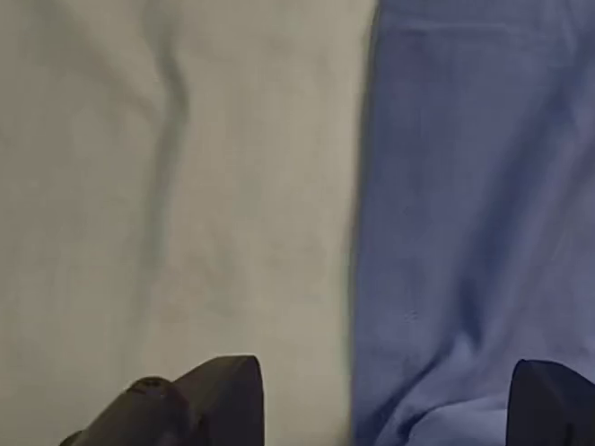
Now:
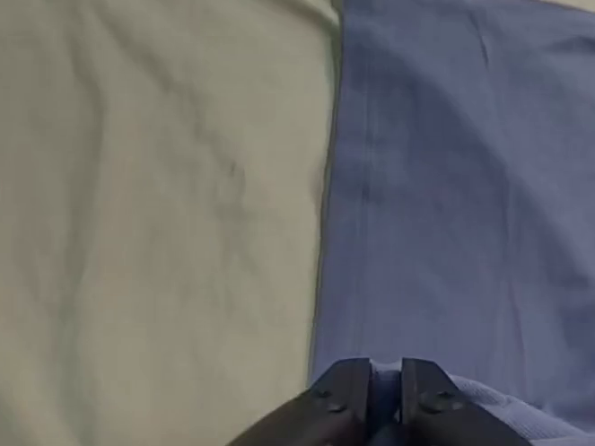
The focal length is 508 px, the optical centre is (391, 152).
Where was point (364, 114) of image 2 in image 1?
out of view
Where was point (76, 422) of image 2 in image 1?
[150, 40]
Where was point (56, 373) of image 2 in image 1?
[134, 6]
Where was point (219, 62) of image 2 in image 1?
out of view
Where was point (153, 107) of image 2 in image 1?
out of view
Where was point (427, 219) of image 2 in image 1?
out of view
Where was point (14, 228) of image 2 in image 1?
out of view
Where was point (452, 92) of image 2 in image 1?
out of view
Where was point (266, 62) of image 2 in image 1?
out of view
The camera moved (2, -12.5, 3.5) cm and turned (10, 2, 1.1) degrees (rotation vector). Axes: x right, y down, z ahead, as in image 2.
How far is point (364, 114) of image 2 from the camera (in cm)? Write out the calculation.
In image 1: out of view, so can't triangulate
Depth ≈ 28.3 cm
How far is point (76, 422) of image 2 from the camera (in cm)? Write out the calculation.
In image 1: (150, 40)
Lens distortion: too large to triangulate
Depth ≈ 16.8 cm
